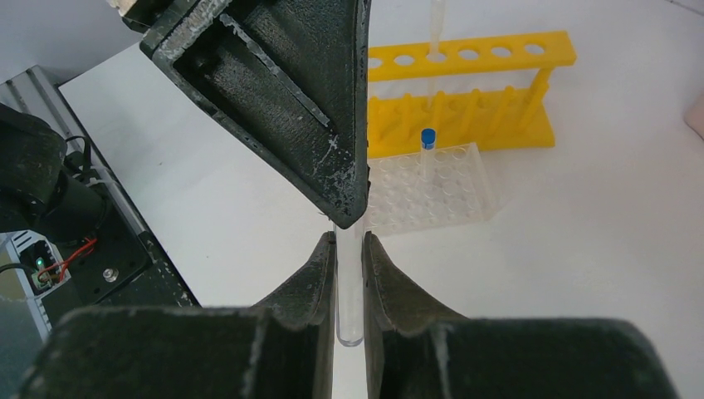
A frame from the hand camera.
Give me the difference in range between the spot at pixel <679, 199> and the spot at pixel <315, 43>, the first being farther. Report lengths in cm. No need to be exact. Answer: 25 cm.
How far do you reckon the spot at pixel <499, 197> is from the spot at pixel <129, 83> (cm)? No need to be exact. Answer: 51 cm.
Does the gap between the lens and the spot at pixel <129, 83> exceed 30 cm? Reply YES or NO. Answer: YES.
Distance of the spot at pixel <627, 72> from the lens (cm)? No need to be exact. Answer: 44 cm.
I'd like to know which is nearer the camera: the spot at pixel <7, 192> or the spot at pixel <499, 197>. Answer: The spot at pixel <7, 192>.
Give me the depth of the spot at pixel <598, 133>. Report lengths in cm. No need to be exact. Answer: 40 cm.
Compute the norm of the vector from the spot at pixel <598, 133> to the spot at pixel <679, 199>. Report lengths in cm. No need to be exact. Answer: 10 cm.
